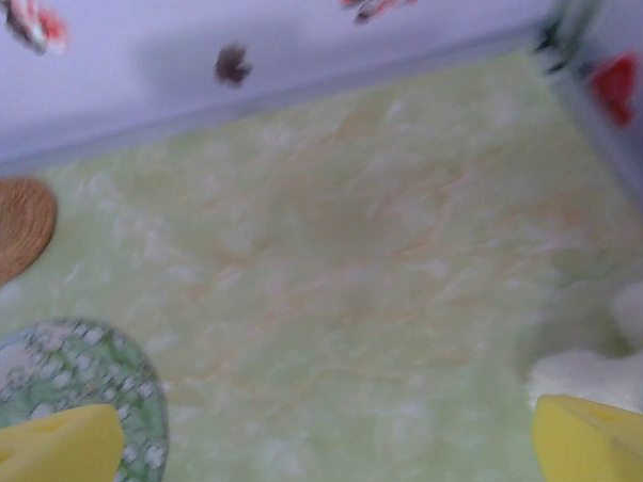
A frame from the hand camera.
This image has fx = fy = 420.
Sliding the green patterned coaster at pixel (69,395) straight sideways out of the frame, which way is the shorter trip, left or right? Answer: left
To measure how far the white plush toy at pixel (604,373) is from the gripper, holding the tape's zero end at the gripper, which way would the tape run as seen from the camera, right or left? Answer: right
